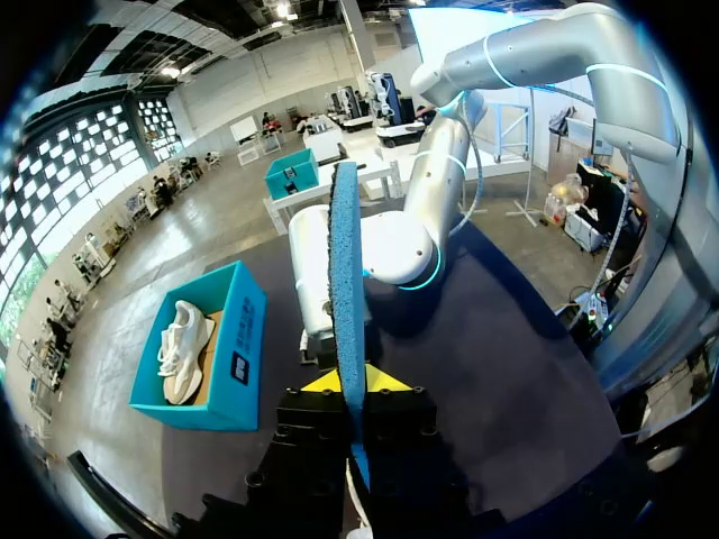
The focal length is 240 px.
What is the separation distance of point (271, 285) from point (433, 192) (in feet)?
1.660

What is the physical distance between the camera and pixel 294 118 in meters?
6.062

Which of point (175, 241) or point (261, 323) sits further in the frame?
point (175, 241)

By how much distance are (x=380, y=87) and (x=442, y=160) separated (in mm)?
3504

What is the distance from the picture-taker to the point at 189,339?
464 mm

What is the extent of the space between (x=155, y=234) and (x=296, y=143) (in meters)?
4.534

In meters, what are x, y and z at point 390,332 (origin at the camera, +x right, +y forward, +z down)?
(0.065, 0.463, 0.116)

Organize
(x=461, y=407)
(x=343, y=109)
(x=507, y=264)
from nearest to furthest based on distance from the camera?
(x=461, y=407) → (x=507, y=264) → (x=343, y=109)

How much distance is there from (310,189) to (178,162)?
8.396m

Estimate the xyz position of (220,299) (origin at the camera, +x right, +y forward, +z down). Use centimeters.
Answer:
(-39.0, 59.5, 6.9)

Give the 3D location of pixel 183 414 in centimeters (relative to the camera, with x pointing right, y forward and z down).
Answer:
(-31.1, 28.3, 25.0)

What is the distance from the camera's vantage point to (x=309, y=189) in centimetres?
127.4

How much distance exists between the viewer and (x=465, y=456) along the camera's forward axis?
25.9 cm

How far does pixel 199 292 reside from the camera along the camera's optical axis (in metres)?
0.563

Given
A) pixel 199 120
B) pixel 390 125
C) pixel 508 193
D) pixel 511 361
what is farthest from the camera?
pixel 199 120

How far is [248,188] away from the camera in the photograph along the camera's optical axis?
13.929 ft

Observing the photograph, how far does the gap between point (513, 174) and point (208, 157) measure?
8495 mm

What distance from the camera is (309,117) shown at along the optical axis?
20.279ft

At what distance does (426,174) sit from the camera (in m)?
0.363

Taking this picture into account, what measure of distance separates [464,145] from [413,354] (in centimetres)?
40.4

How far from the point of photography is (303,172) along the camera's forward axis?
119.9 centimetres

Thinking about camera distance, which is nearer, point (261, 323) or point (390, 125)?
point (261, 323)
